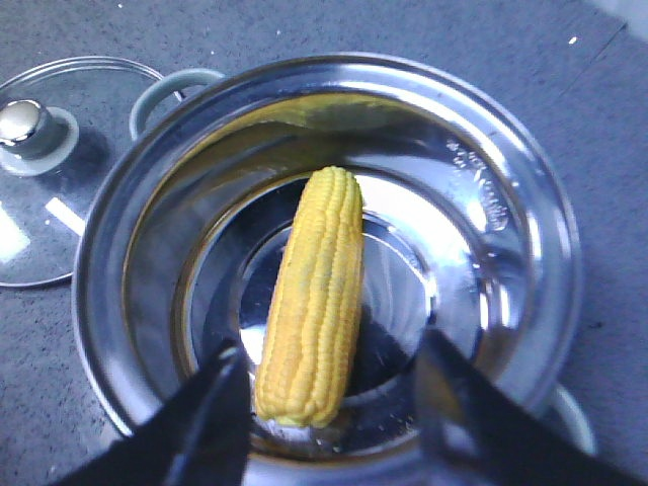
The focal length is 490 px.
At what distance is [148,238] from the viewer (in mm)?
277

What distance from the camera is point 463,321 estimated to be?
0.27 m

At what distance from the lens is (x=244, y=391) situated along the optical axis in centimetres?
10.3

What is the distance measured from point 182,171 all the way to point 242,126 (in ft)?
0.14

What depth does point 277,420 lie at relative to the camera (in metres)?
0.23

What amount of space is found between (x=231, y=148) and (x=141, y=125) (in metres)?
0.06

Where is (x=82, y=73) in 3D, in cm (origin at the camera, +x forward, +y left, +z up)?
(48.6, 23.9, 15.5)

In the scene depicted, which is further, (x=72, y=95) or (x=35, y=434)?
(x=72, y=95)

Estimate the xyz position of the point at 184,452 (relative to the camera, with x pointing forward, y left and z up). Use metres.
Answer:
(0.072, 0.021, -0.032)

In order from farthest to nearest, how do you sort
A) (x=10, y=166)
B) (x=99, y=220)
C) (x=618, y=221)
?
(x=10, y=166)
(x=618, y=221)
(x=99, y=220)

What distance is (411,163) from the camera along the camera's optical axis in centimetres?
30.3

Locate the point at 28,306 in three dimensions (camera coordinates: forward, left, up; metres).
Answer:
(0.378, 0.226, -0.056)

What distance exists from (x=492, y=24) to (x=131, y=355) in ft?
1.43

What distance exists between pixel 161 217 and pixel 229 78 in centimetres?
8.8

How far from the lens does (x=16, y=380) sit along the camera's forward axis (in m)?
0.35

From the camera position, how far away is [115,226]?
26.0 centimetres

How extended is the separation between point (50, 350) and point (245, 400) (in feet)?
1.05

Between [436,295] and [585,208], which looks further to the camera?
[585,208]

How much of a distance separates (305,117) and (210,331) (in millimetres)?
144

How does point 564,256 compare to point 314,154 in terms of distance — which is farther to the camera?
point 314,154

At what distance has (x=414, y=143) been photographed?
29.4 cm

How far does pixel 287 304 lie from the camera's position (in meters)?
0.26

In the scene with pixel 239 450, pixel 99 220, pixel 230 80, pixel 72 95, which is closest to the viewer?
pixel 239 450
